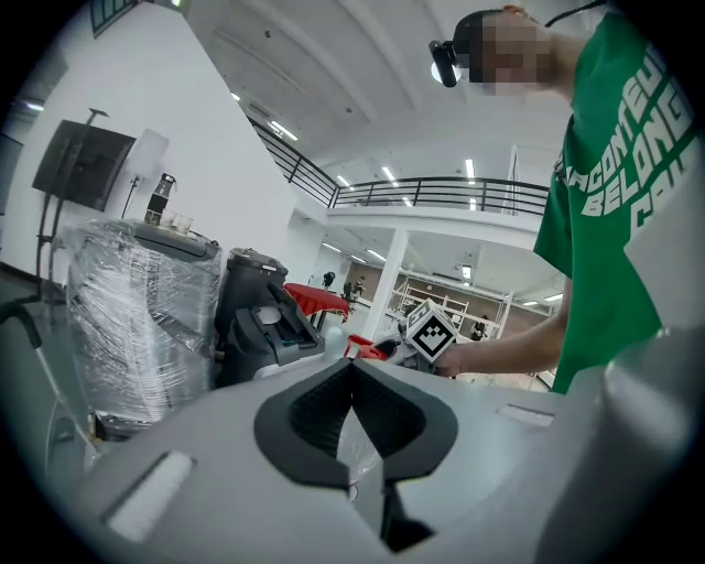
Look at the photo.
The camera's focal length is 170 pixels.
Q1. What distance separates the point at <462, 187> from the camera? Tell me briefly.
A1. It's about 8.9 feet away.

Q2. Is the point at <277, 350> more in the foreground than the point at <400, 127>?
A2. Yep

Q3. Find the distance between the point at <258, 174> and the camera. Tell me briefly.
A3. 5.8 feet.

